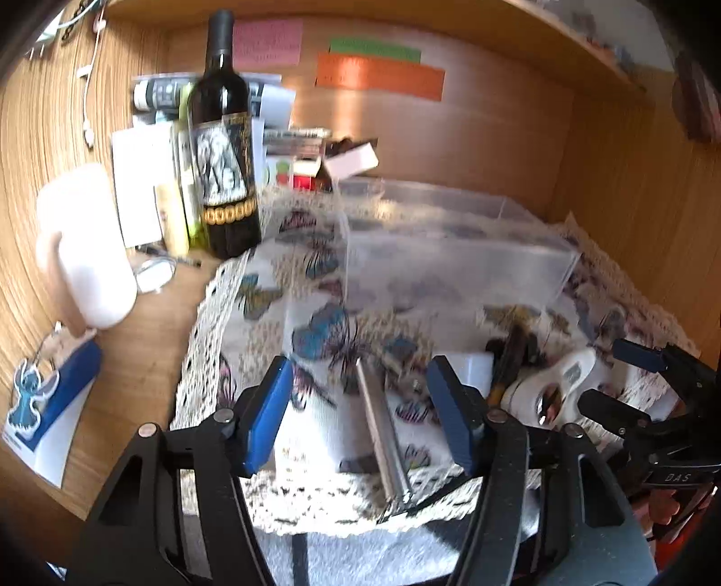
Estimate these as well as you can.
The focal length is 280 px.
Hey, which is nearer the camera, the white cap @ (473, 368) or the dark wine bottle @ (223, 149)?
The white cap is closer.

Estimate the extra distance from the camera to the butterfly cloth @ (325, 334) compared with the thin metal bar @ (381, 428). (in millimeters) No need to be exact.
Roughly 67 millimetres.

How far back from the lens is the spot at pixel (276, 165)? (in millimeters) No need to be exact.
Approximately 309 millimetres.

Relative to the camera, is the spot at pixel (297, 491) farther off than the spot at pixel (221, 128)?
No.

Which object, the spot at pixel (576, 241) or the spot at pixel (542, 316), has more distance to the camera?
The spot at pixel (576, 241) is further.

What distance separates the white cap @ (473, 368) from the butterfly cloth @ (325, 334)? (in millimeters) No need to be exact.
They're about 114 millimetres apart.

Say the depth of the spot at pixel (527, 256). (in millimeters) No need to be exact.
That's 225 millimetres.

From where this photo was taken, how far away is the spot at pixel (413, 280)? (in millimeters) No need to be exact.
Roughly 227 millimetres.

